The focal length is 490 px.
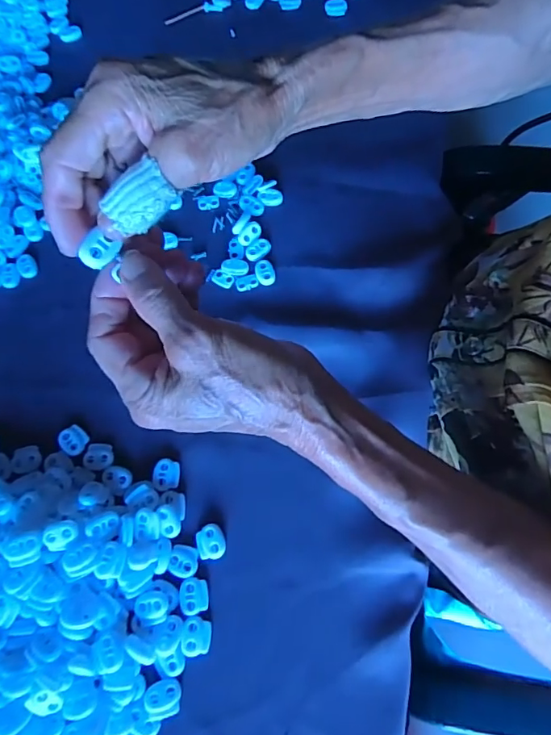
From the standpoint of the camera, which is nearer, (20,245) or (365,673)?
(365,673)

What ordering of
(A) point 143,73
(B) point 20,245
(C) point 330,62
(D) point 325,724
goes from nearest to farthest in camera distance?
1. (A) point 143,73
2. (C) point 330,62
3. (D) point 325,724
4. (B) point 20,245

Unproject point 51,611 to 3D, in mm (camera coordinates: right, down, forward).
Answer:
(-140, 152, 337)

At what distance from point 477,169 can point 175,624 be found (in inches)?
17.33

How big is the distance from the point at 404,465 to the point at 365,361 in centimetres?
13.9

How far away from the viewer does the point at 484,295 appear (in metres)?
0.33

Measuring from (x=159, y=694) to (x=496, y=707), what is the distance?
21.6cm

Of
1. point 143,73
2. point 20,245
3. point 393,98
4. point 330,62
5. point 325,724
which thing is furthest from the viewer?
point 20,245

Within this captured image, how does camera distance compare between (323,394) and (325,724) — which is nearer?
(323,394)

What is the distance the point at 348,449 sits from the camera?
23.0 centimetres

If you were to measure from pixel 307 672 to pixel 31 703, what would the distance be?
167 millimetres

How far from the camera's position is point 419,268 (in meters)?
0.38

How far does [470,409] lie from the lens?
12.27 inches

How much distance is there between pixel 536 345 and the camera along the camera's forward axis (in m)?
0.28

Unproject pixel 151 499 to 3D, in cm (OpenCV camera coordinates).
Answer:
(-8.6, 9.0, 36.0)

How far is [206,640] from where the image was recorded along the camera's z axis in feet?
1.11

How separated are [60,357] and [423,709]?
359 mm

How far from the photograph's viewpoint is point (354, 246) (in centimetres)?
40.3

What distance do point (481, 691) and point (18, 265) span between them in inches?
18.67

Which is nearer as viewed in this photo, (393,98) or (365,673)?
(393,98)

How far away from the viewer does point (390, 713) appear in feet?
1.06

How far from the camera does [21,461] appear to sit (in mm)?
384

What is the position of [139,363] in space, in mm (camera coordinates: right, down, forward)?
(-62, -3, 231)
